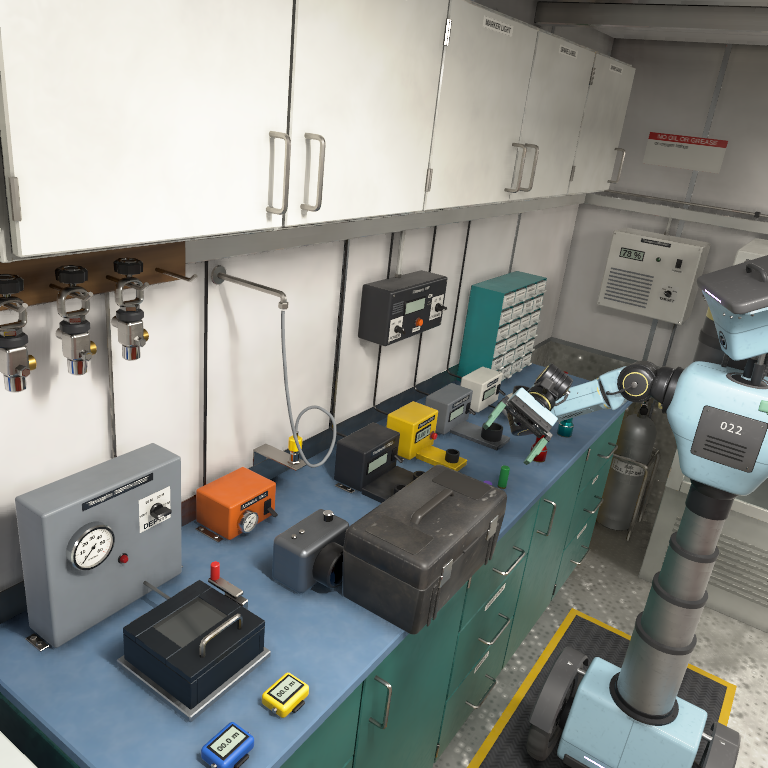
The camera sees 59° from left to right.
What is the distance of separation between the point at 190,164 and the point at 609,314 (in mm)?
2878

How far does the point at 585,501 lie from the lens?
9.063 feet

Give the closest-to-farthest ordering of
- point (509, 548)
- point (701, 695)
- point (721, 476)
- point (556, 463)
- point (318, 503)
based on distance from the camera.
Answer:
point (721, 476), point (318, 503), point (509, 548), point (556, 463), point (701, 695)

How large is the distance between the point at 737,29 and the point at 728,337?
1.18m

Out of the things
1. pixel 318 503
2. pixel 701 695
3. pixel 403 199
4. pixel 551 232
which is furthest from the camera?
pixel 551 232

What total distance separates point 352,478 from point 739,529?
6.176 feet

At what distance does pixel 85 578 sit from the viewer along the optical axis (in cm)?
128.0

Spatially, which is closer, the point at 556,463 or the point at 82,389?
the point at 82,389

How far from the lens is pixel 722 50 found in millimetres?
2919

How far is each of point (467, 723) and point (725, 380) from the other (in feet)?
4.79

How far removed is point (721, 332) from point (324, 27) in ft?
3.60

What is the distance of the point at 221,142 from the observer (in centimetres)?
102.4

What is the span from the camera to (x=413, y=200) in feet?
4.99

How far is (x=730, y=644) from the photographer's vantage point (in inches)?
111.17

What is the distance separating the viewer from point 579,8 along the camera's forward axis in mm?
2338

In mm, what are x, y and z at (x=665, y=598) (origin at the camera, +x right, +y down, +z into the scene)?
(755, 575, 1828)

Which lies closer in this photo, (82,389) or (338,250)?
(82,389)

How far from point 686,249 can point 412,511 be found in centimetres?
215.8

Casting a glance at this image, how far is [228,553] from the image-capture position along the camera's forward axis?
5.238 ft

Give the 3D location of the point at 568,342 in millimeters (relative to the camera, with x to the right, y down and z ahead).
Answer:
(987, -222, 3643)

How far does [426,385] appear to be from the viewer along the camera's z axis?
8.459 ft

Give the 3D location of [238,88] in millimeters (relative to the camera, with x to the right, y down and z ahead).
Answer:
(-218, -443, 1020)
